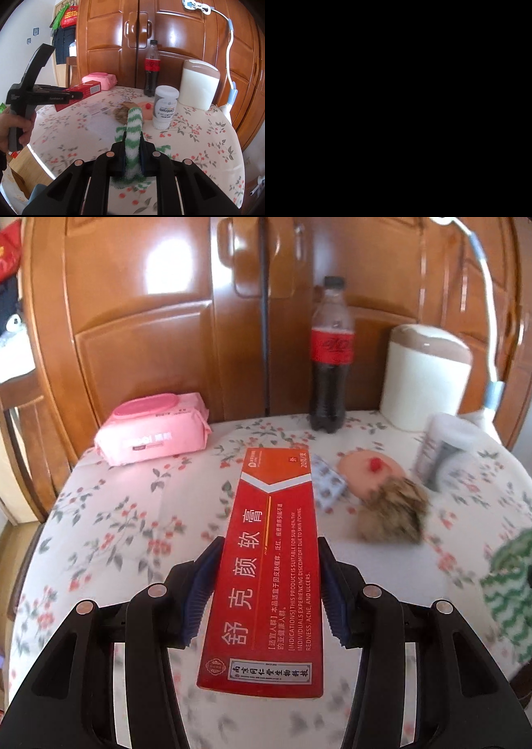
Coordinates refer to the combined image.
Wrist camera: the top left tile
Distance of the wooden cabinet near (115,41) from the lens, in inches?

16.9

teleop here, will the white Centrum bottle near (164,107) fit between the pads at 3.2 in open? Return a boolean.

True

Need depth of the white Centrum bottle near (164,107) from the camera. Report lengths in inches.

9.0

